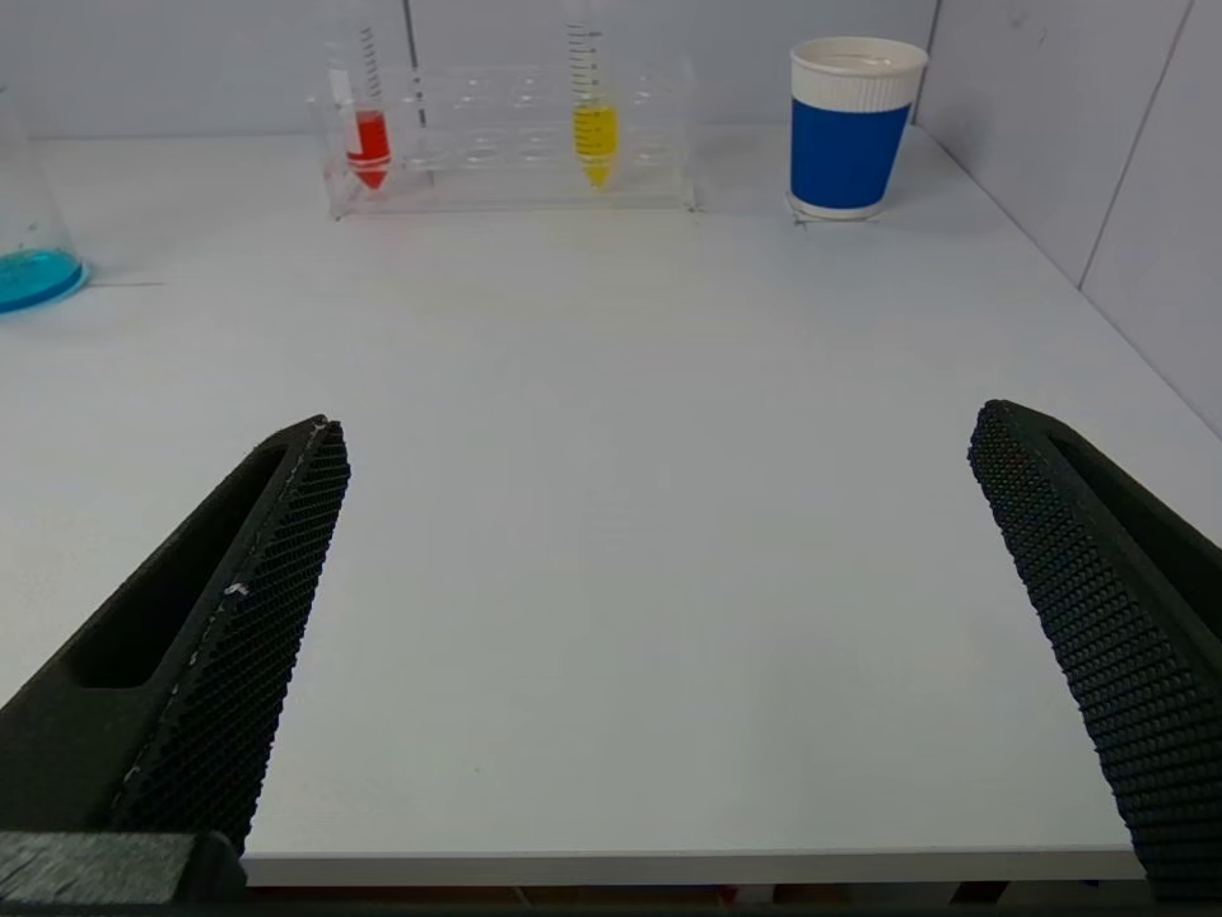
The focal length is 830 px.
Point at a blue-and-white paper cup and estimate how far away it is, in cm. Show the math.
Position in the image: (858, 74)
Endpoints: (791, 127), (903, 128)
Size in the image = sqrt((903 - 791)^2 + (128 - 127)^2) = 112 px
Real size: about 6.4 cm
Depth = focal length * real size / size in the image = 830 * 6.4 / 112 = 47.4 cm
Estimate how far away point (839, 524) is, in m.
0.307
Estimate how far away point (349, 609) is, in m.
0.280
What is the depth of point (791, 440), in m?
0.346
